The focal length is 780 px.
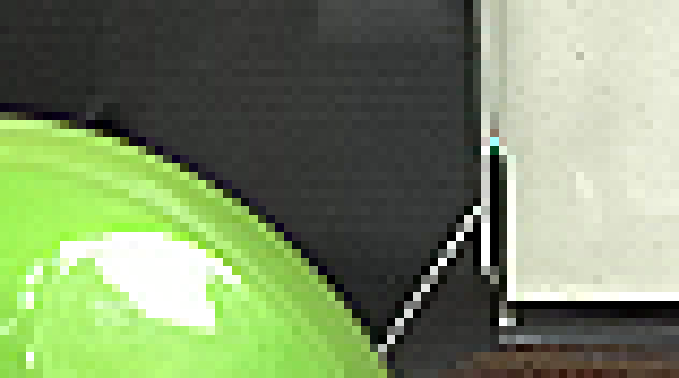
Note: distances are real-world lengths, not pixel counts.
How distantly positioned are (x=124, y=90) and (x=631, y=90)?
451 millimetres

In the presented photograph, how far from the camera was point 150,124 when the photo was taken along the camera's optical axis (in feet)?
1.493

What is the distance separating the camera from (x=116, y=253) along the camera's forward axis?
15.8 cm

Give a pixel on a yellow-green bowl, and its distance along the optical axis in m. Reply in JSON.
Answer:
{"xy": [73, 339], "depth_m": 0.165}

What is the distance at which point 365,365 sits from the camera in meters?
0.143

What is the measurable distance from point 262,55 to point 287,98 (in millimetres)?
31

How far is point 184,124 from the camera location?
1.486ft

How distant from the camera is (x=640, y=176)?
69.3cm

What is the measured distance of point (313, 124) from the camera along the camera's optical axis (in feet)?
1.451

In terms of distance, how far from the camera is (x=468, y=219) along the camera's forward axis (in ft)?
1.370

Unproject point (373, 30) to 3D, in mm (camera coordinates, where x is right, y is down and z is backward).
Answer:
(19, -91, -447)

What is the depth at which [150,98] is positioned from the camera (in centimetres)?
45.8

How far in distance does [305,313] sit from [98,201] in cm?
4.8

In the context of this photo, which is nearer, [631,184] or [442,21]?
[442,21]

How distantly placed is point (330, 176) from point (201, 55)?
109 millimetres

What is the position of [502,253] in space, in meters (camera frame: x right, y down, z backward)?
(0.088, 0.035, -0.437)

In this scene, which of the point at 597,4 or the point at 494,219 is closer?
the point at 494,219

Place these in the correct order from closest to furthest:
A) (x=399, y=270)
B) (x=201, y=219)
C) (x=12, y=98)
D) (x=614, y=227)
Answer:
1. (x=201, y=219)
2. (x=399, y=270)
3. (x=12, y=98)
4. (x=614, y=227)
